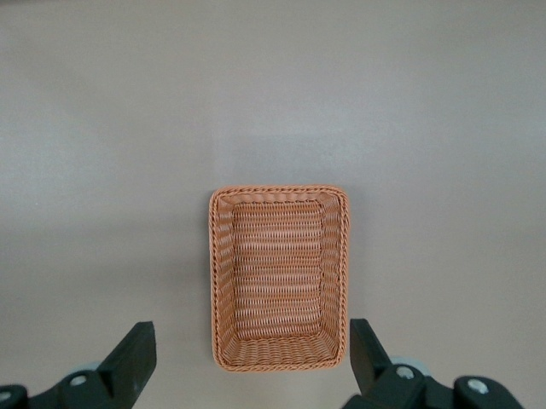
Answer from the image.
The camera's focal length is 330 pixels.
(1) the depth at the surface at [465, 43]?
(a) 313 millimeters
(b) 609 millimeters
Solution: b
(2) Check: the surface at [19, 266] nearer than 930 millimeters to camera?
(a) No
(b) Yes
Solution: b
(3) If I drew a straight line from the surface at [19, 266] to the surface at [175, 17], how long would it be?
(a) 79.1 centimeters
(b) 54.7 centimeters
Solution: b
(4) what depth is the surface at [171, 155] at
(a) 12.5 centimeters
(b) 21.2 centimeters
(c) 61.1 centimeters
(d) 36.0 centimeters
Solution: c
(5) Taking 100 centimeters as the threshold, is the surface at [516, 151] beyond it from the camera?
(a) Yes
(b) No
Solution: b
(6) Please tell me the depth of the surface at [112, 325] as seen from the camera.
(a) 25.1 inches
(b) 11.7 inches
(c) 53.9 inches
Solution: a
